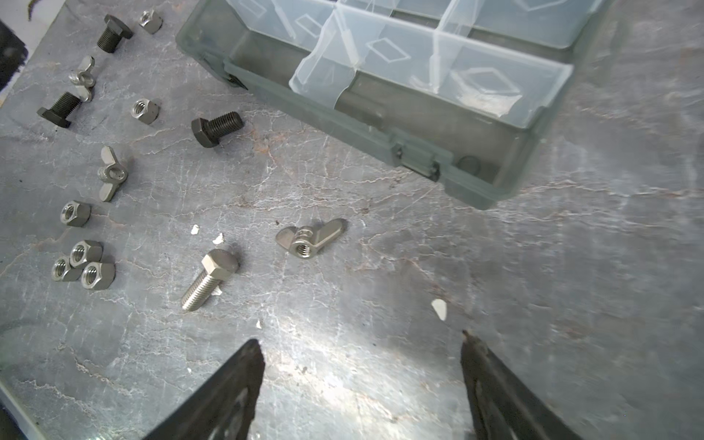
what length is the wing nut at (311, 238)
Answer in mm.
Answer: About 46 millimeters.
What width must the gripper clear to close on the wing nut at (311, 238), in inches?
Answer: About 0.8 inches.
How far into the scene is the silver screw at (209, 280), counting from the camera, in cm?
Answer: About 19.5 centimeters.
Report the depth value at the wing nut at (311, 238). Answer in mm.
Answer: About 182 millimeters.
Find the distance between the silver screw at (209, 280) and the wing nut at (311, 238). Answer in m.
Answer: About 0.090 meters.
